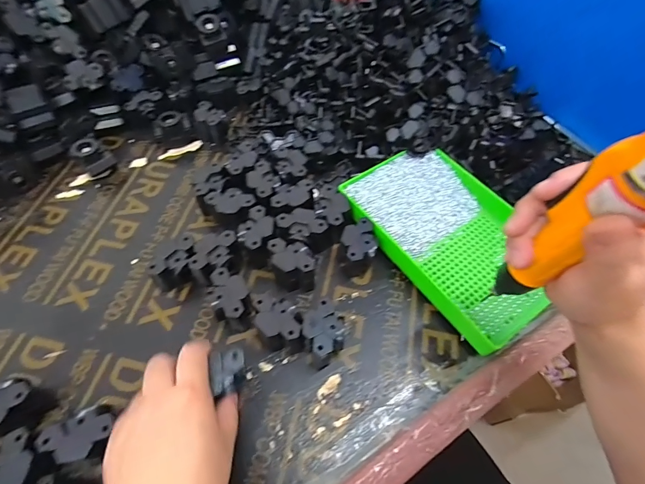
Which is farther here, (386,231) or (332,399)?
(386,231)

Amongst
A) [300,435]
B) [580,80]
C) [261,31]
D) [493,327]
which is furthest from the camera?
[261,31]

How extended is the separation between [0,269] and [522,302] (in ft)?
1.921

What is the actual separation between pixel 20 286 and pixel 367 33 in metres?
0.546

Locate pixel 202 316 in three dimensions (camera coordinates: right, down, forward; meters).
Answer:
(-0.129, 0.080, 0.388)

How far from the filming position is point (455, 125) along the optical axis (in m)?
0.469

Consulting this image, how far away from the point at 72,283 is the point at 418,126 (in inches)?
17.71

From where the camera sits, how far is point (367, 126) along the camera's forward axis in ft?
1.573

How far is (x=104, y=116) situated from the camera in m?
0.523

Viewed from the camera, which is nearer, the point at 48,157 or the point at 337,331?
the point at 337,331

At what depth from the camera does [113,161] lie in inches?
19.30

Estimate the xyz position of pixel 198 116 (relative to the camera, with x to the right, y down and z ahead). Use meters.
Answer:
(-0.178, -0.180, 0.516)

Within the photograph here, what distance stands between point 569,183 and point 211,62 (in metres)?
0.544

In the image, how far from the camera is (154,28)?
0.588m

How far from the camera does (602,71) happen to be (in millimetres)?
443

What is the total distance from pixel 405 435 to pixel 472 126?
0.383 m

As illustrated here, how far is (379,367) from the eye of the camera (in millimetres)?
358

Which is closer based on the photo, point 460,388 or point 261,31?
point 460,388

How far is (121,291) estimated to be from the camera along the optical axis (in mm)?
400

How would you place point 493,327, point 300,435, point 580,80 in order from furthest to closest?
point 580,80
point 493,327
point 300,435

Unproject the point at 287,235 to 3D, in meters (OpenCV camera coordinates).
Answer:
(-0.038, -0.008, 0.399)

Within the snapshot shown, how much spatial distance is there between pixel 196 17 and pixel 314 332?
0.517m

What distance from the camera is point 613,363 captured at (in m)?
0.255
